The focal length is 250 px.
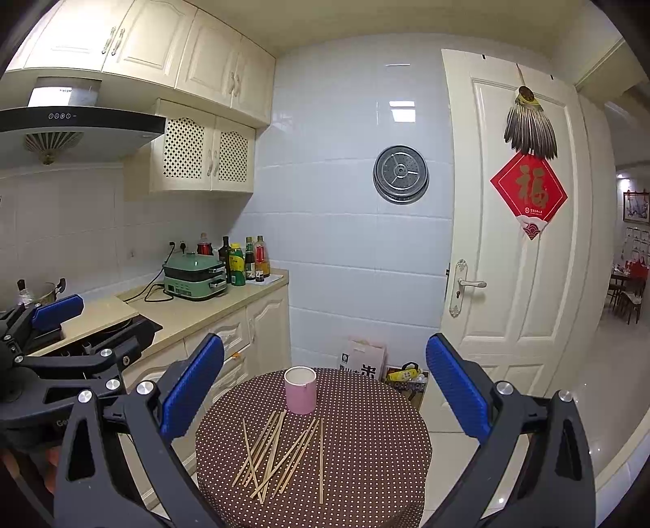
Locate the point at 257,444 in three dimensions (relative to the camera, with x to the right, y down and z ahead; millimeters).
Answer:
(-153, 407, 447)

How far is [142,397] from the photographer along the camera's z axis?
0.204 feet

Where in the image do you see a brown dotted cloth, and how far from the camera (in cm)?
(374, 454), 42.8 cm

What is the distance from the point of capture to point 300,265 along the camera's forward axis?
1.48 metres

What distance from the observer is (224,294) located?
1.19 m

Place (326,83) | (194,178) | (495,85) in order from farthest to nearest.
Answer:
(326,83) > (194,178) > (495,85)

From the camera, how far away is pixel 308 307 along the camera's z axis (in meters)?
1.51

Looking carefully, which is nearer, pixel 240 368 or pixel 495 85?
pixel 495 85

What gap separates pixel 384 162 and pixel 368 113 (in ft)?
0.96

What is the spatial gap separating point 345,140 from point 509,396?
4.483 feet

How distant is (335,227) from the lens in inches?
53.02

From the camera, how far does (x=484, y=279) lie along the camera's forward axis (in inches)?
35.67

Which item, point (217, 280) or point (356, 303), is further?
point (356, 303)

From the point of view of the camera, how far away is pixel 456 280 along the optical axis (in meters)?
0.94

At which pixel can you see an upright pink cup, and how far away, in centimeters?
[300, 390], 54.2 centimeters

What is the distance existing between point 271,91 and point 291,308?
1412mm

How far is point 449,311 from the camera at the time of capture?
97.1 cm

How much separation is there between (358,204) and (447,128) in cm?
62.5

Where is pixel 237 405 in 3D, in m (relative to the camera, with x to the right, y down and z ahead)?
(-0.238, 0.383, 0.573)
